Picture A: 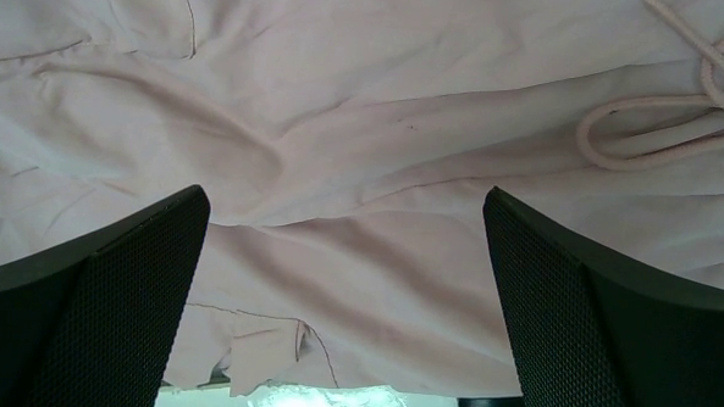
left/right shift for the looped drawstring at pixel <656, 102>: Right: 0.142 metres.
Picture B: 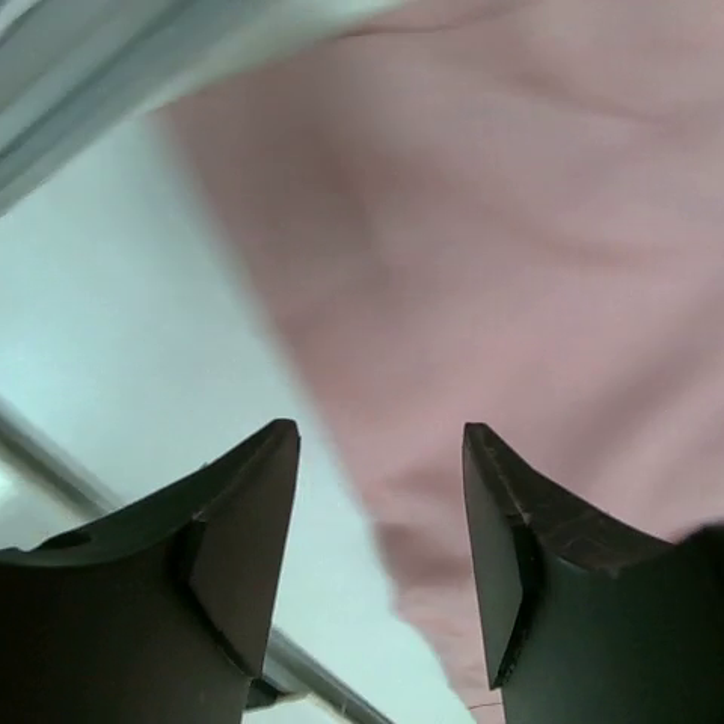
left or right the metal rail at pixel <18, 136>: Left.
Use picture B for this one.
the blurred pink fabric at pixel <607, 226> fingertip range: 0.116 metres.
